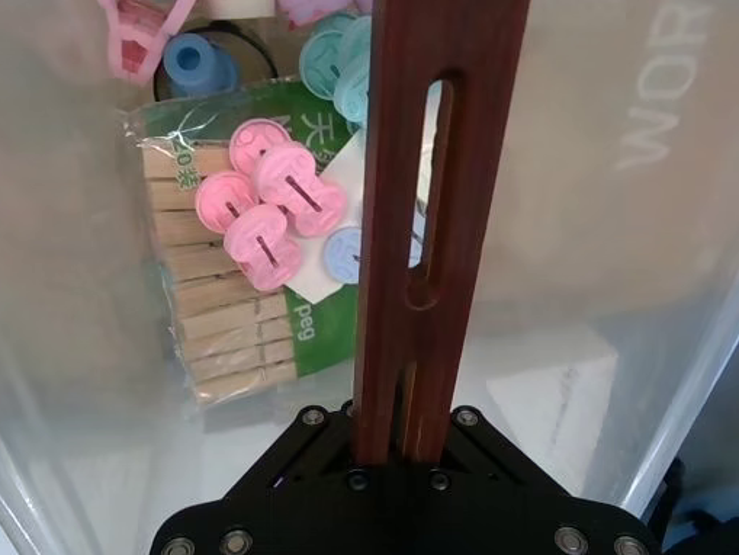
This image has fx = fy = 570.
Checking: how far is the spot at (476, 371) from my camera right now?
0.429 metres.
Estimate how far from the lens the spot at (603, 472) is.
0.515 metres.
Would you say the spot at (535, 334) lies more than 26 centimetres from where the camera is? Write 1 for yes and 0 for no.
1
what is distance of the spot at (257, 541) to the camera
0.108 metres.
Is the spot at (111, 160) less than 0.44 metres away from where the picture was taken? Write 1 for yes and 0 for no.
1
